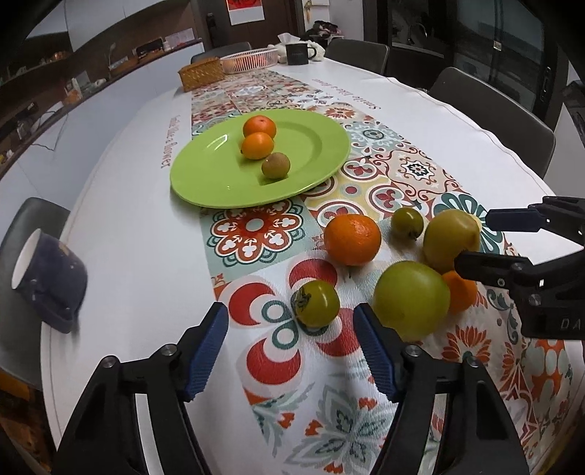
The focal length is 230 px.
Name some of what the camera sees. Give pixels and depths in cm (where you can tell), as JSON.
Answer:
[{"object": "yellow-green pear-like fruit", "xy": [451, 239], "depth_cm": 12.3}, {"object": "green plate", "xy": [205, 175], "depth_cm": 23.8}, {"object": "green apple", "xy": [411, 299], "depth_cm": 10.2}, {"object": "dark blue mug", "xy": [48, 277]}]

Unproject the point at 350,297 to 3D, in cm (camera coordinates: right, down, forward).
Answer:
(4.2, 3.4, 15.1)

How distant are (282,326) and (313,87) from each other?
52.4 centimetres

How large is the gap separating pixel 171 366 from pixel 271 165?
18.5cm

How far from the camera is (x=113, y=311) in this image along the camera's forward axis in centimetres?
16.0

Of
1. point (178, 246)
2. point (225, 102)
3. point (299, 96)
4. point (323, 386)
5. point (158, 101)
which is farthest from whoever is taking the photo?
point (158, 101)

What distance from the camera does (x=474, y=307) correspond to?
0.129 meters

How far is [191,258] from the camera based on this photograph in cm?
18.4

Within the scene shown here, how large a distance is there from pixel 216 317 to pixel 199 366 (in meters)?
0.031

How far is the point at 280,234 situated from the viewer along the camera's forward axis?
0.187 metres

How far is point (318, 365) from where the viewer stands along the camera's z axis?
0.127m

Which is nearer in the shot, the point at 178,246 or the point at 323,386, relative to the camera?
the point at 323,386

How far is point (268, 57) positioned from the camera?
2.093 feet

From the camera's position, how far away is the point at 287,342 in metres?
0.138

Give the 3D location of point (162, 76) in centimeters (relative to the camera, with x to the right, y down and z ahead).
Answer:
(-97.7, -132.4, 113.8)

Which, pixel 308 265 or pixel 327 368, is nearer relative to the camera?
pixel 327 368

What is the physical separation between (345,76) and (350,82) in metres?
0.073

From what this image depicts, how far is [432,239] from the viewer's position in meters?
0.137
